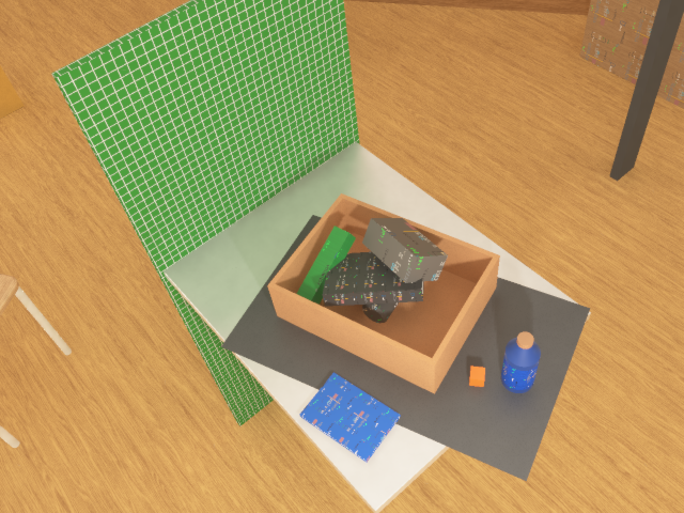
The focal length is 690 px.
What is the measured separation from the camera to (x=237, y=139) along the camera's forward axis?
63.09 inches

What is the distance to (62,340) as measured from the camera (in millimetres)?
2594

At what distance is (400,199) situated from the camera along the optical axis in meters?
1.757

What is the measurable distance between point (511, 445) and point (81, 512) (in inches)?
62.12

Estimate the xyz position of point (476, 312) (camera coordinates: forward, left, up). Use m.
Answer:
(1.474, -0.286, -0.120)

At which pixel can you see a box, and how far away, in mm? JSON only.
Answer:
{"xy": [404, 249], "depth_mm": 1423}

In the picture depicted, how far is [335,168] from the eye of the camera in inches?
72.77

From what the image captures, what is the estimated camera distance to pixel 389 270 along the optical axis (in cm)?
148.4

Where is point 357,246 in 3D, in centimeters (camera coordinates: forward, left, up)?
(167.3, -3.7, 2.5)

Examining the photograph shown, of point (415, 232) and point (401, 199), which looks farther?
point (401, 199)

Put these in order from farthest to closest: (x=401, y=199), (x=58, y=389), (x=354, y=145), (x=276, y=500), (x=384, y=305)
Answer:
(x=58, y=389) > (x=276, y=500) > (x=354, y=145) > (x=401, y=199) > (x=384, y=305)

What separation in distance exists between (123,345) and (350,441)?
5.067 feet

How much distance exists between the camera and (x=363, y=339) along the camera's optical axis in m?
1.413

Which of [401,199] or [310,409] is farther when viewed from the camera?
[401,199]

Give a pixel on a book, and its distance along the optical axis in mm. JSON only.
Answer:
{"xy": [367, 283], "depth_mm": 1460}

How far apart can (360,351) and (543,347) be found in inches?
15.17

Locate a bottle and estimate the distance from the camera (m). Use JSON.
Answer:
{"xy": [521, 363], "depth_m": 1.313}

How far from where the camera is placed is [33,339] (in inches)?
106.84

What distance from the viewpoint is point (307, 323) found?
4.963 ft

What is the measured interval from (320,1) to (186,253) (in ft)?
2.217
